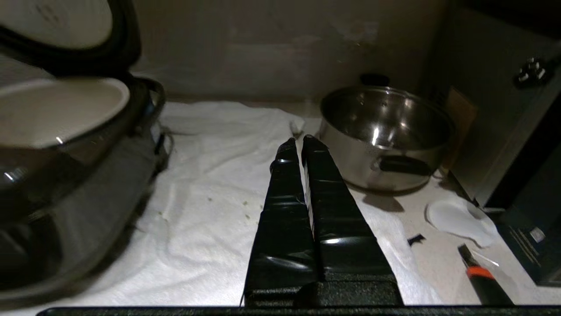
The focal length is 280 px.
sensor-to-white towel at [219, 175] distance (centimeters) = 53.6
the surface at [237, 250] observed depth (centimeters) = 40.8
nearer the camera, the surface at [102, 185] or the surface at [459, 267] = surface at [102, 185]
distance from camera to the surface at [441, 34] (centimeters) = 62.4
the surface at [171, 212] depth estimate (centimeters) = 45.8
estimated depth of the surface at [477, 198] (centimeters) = 49.0
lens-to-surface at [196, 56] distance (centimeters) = 70.2
